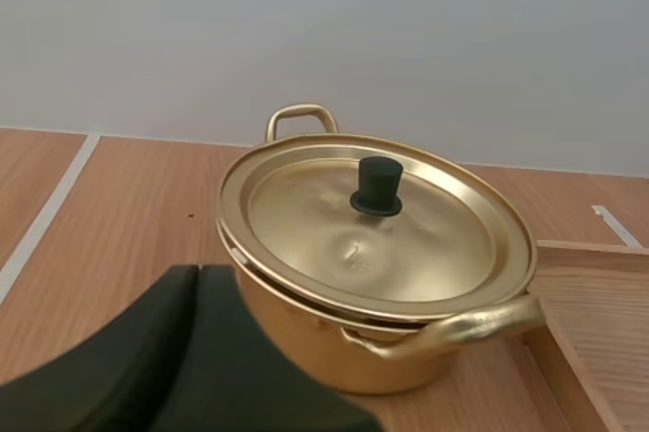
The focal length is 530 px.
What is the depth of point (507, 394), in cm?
28.0
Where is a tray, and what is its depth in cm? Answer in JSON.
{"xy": [610, 353], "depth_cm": 29.9}
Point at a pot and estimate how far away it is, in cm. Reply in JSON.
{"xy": [382, 259], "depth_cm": 25.6}
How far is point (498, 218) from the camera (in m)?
0.297
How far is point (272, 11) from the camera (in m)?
0.441
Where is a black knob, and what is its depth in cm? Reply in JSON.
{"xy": [379, 176], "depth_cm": 27.2}
